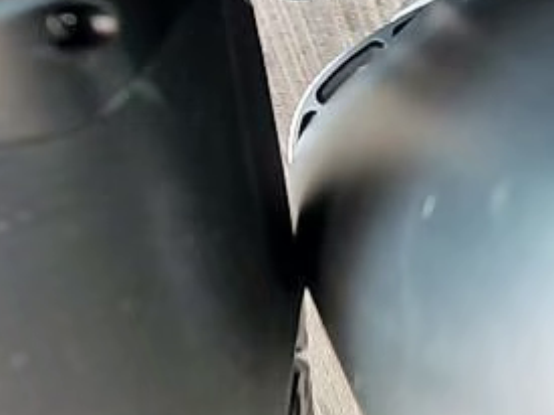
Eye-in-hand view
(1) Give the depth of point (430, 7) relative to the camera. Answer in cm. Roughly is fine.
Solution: Its depth is about 8 cm.
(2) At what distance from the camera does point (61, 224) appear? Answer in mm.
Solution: It's about 53 mm away.
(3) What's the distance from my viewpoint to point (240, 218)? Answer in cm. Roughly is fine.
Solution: Approximately 6 cm.
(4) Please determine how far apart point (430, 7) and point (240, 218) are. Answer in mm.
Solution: It's about 40 mm.
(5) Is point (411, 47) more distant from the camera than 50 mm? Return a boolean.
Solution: true
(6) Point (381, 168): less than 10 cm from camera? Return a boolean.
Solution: true
